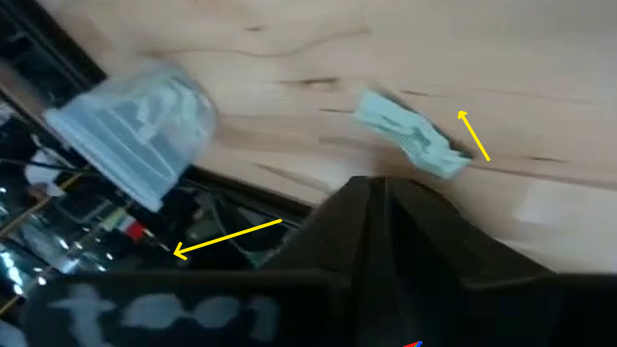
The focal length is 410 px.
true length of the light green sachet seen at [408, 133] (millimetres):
58
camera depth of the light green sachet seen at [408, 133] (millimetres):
193
